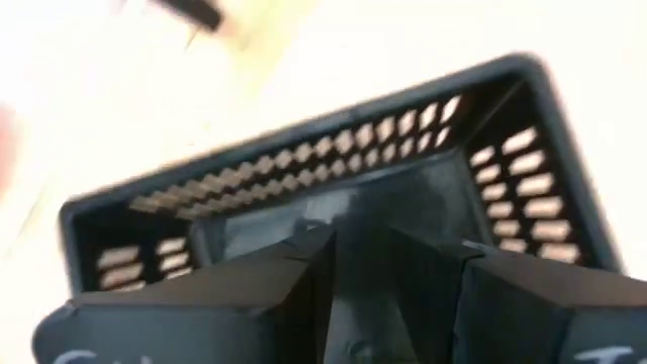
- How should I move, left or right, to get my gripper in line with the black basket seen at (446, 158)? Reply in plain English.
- For alignment with the black basket, the direction of travel is right.
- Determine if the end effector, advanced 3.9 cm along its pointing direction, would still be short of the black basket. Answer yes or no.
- yes
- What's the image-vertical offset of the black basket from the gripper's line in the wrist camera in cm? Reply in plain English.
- On the wrist cam picture, the black basket is away from where the fingers aim, vertically, by 1.2 cm up.
